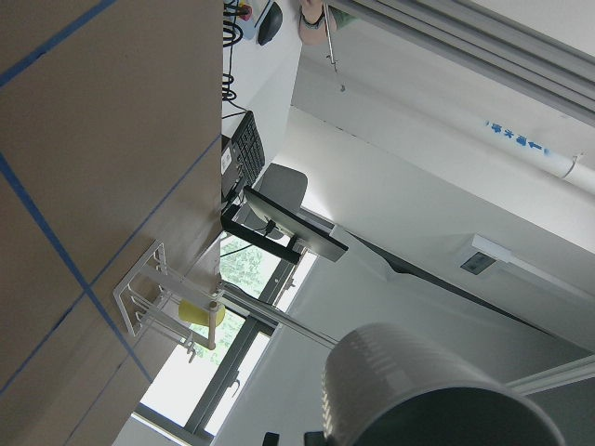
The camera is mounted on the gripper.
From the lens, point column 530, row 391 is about 105 centimeters away.
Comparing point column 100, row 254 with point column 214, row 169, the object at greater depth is point column 214, row 169.
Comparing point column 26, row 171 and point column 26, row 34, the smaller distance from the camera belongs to point column 26, row 34.
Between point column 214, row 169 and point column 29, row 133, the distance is 54 centimeters.
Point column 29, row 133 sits 42 centimeters from the camera.
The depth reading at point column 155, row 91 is 59 centimeters.
